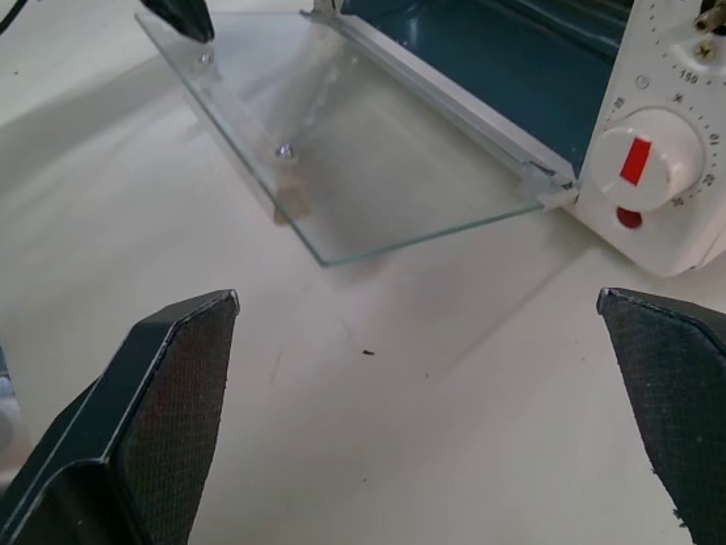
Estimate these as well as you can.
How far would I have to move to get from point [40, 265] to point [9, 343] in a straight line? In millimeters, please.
55 millimeters
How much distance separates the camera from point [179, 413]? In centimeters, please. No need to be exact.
7 centimeters
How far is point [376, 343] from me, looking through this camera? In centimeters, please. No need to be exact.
26 centimeters
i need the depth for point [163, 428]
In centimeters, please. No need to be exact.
7 centimeters
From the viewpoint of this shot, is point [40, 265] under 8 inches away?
nope
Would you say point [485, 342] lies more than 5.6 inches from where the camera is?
yep
